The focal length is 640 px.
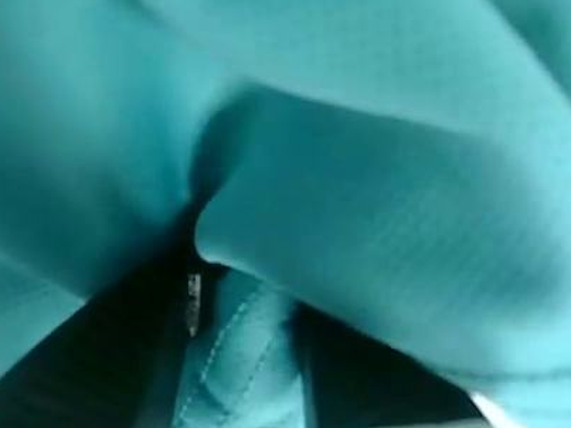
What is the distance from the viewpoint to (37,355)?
3.73 inches

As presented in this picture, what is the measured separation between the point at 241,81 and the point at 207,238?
2.9cm

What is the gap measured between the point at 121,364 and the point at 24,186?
4.5 centimetres

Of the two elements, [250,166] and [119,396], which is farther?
[250,166]

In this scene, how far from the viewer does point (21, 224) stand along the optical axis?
124mm

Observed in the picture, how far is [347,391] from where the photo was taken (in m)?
0.095

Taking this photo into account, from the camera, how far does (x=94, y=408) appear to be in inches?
3.41

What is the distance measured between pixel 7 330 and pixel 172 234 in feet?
0.138

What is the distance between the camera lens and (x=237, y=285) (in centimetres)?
11.9

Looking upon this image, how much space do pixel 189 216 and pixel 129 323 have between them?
1.09 inches

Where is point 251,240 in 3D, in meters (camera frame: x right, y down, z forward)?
(-0.006, 0.005, 0.111)

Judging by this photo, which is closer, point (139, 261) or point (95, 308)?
point (95, 308)

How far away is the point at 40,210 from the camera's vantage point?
0.124 metres

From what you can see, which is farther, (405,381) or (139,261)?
(139,261)

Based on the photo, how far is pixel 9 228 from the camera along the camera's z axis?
12.4 cm

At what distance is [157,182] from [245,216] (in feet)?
0.070

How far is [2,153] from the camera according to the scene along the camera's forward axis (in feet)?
0.384

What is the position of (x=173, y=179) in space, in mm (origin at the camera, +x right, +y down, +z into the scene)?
(-21, -7, 121)

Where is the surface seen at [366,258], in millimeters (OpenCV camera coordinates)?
(13, 7, 103)

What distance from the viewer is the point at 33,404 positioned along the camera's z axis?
8.5cm

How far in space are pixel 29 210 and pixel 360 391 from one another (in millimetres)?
72
